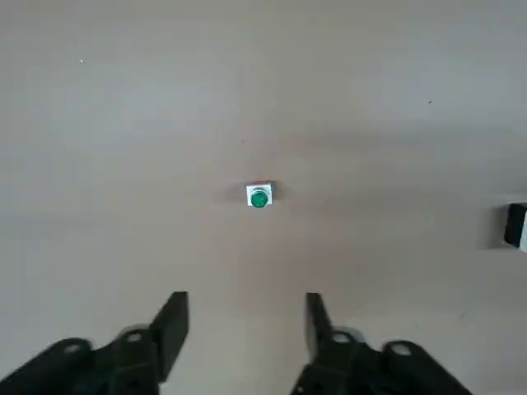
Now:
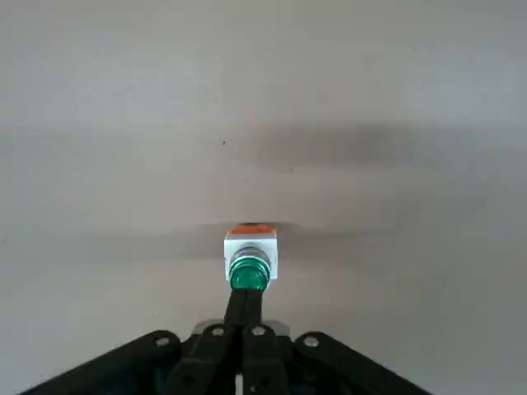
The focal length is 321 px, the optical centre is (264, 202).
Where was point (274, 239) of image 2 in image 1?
[269, 186]
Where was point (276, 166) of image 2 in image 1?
[269, 152]
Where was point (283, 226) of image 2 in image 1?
[278, 183]
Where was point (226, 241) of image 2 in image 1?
[247, 186]
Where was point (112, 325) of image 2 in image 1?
[187, 241]
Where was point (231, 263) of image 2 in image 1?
[251, 193]
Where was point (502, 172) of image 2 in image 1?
[383, 148]
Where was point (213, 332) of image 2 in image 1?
on the gripper
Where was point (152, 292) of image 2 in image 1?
[209, 221]
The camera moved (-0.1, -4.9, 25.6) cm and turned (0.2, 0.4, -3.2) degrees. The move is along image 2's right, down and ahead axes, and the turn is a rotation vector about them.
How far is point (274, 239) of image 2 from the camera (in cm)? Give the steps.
In image 1: (269, 186)
Lens distortion: small
Without the rotation = (269, 186) rotated by (-0.2, -0.4, 3.2) degrees = (268, 187)
Parallax in y = 187 − 239 = -52 px
Pixels from centre = 187 − 202 = -15 px
Depth = (focal length × move down − pixels from centre × move ahead) ÷ parallax = (321 × (-4.9) − (-15) × 25.6) ÷ (-52) = (-1572.9 − (-384)) ÷ (-52) = -1188.9 ÷ (-52) = 22.9 cm
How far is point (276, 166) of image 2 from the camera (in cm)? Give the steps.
In image 1: (269, 152)
Lens distortion: small
Without the rotation = (269, 152) rotated by (-0.2, -0.4, 3.2) degrees = (270, 153)
Parallax in y = 153 − 166 = -13 px
Pixels from centre = 153 − 202 = -49 px
Depth = (focal length × move down − pixels from centre × move ahead) ÷ parallax = (321 × (-4.9) − (-49) × 25.6) ÷ (-13) = (-1572.9 − (-1254.4)) ÷ (-13) = -318.5 ÷ (-13) = 24.5 cm
